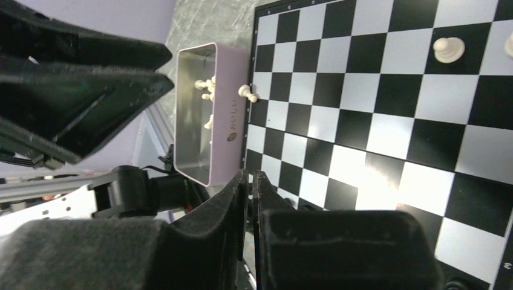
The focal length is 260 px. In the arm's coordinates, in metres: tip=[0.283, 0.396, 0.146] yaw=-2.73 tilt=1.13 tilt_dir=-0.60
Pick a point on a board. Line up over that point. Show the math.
Board: at (380, 130)
Where the gripper would land: (356, 165)
Error right in the image ≈ 0.021 m
Error up in the image ≈ 0.030 m
Image right, in the arm's axes = (cos(yaw), sin(yaw)) = (cos(-2.73), sin(-2.73)) = (-0.916, -0.400)
Image up, in the arm's axes = (-sin(yaw), cos(yaw)) = (0.400, -0.916)
Move = error right × image right + error up × image up = 0.021 × (-0.916, -0.400) + 0.030 × (0.400, -0.916) = (-0.007, -0.036) m
Goal = tip + move = (0.283, 0.396) + (-0.007, -0.036) = (0.276, 0.360) m
Length of the move = √((-0.007)² + (-0.036)²) = 0.037 m
Already lined up (within 0.02 m)? 0.037 ≥ 0.02, so no
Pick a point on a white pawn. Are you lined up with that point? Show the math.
White pawn: at (447, 46)
Where the gripper would land: (356, 165)
Error right in the image ≈ 0.070 m
Error up in the image ≈ 0.082 m
Image right, in the arm's axes = (cos(yaw), sin(yaw)) = (cos(-2.73), sin(-2.73)) = (-0.916, -0.400)
Image up, in the arm's axes = (-sin(yaw), cos(yaw)) = (0.400, -0.916)
Move = error right × image right + error up × image up = 0.070 × (-0.916, -0.400) + 0.082 × (0.400, -0.916) = (-0.031, -0.103) m
Goal = tip + move = (0.283, 0.396) + (-0.031, -0.103) = (0.252, 0.293) m
Length of the move = √((-0.031)² + (-0.103)²) = 0.108 m
Lined up (within 0.02 m)? 0.108 ≥ 0.02, so no
